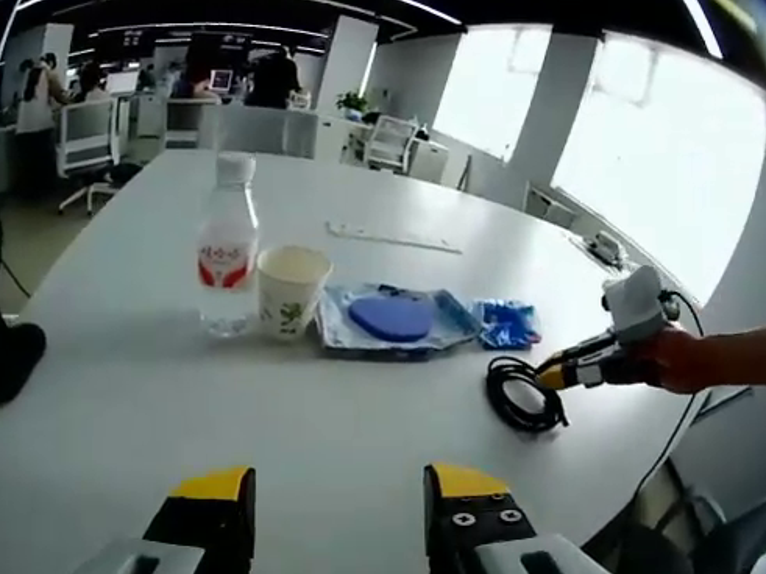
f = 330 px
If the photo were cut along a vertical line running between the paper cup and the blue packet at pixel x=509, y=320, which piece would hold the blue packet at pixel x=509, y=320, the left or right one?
right
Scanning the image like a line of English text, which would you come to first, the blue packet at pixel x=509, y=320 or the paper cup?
the paper cup
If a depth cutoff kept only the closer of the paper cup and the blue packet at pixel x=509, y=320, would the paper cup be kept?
yes
